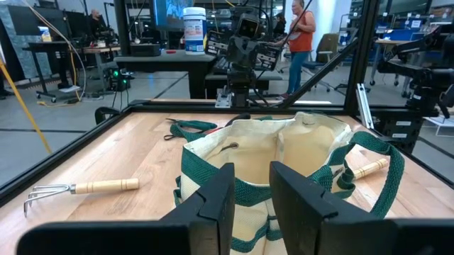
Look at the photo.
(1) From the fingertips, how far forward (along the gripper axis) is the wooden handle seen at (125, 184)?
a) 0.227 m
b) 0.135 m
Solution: a
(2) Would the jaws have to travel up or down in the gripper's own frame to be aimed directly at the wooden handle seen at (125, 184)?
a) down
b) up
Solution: a
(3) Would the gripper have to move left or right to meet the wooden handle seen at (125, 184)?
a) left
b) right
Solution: a
